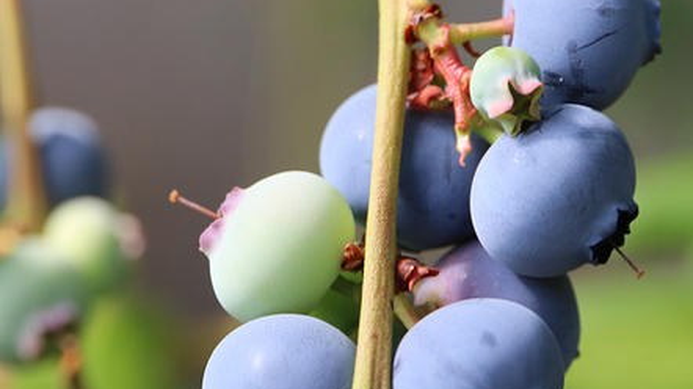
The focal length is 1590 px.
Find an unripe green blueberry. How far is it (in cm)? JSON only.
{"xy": [278, 245], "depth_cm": 12.8}
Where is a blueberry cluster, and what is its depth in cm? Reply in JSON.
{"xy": [460, 204], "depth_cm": 13.7}
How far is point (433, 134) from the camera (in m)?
0.135
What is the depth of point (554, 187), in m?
0.125
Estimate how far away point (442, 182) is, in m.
0.135
